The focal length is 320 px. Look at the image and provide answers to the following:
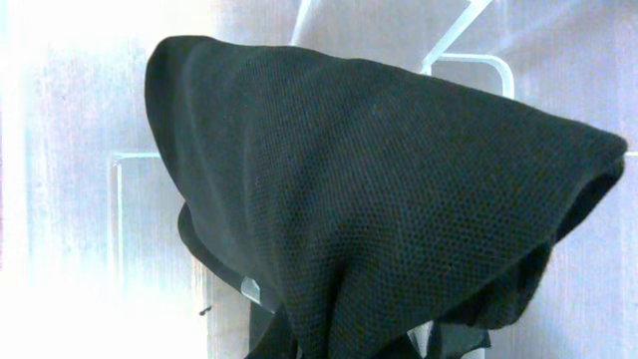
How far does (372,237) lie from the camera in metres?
0.063

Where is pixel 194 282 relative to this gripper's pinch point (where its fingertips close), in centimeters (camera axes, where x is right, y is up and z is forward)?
(-8.4, -3.8, 12.9)

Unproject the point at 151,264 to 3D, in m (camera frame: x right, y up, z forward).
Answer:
(-0.113, -0.059, 0.221)

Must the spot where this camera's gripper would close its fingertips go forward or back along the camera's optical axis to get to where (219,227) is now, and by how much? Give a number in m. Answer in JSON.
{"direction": "forward", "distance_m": 0.018}

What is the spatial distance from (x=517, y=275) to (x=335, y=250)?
39 millimetres

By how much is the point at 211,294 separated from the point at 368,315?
0.632 feet

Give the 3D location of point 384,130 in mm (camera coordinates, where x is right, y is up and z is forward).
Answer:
(15, 11, 73)

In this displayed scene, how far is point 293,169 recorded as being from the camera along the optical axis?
7.7 centimetres

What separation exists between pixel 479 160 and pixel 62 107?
25.6cm

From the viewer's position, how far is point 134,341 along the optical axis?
0.714ft

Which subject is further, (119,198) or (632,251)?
(632,251)

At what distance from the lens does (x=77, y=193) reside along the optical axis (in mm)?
215

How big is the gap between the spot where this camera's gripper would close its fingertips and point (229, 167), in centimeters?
4.7

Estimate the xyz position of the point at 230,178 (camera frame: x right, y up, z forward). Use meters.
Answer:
(-0.026, 0.000, 0.098)

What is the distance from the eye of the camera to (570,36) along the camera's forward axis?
27.2 centimetres

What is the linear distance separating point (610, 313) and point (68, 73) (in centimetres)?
46.4

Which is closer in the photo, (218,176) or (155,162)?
(218,176)

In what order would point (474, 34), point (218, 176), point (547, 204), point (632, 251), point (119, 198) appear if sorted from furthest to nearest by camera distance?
1. point (632, 251)
2. point (474, 34)
3. point (119, 198)
4. point (218, 176)
5. point (547, 204)

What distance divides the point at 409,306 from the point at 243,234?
54 millimetres

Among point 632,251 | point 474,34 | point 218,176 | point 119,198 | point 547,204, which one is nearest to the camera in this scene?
point 547,204

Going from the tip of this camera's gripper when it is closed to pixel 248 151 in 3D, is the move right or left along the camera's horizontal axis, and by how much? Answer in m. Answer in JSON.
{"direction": "left", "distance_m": 0.019}

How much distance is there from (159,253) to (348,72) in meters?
0.196

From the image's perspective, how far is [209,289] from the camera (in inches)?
8.87

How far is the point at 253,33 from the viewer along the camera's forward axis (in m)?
0.233

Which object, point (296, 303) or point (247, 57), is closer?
point (296, 303)

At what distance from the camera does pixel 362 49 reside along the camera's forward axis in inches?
9.62

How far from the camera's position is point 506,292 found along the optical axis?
0.231ft
